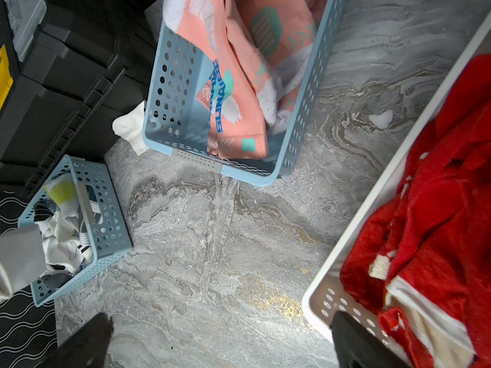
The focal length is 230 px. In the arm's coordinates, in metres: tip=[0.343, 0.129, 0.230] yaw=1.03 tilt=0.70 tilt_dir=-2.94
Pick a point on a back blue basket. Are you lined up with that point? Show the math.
Back blue basket: at (109, 234)
Spot straight below the gripper: (311, 245)
Gap right in the picture ≈ -0.357 m
Gap up in the picture ≈ -0.006 m (measured parallel to the ground, though from here the point appears above the landing spot)
Picture right, in the arm's axes = (cos(yaw), sin(yaw)) = (cos(1.03), sin(1.03)) = (0.515, 0.857)
Picture up, in the arm's axes = (-sin(yaw), cos(yaw)) = (-0.857, 0.515)
Move = gap right * picture right + gap up * picture up = -0.357 * (0.515, 0.857) + (-0.006) * (-0.857, 0.515) = (-0.179, -0.309) m
New position = tip + move = (0.343, 0.129) + (-0.179, -0.309) = (0.164, -0.180) m
Distance to move = sqrt((-0.179)^2 + (-0.309)^2) = 0.357 m
Lined up (within 0.02 m)? 0.357 >= 0.02, so no
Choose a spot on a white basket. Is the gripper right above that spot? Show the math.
White basket: at (486, 39)
Spot straight below the gripper: (311, 245)
Gap right in the picture ≈ 0.128 m
Gap up in the picture ≈ 0.154 m
Picture right, in the arm's axes = (cos(yaw), sin(yaw)) = (cos(1.03), sin(1.03)) = (0.515, 0.857)
Picture up, in the arm's axes = (-sin(yaw), cos(yaw)) = (-0.857, 0.515)
Move = gap right * picture right + gap up * picture up = 0.128 * (0.515, 0.857) + 0.154 * (-0.857, 0.515) = (-0.066, 0.189) m
New position = tip + move = (0.343, 0.129) + (-0.066, 0.189) = (0.277, 0.318) m
Distance to move = sqrt((-0.066)^2 + 0.189^2) = 0.200 m
Lined up (within 0.02 m)? 0.200 >= 0.02, so no
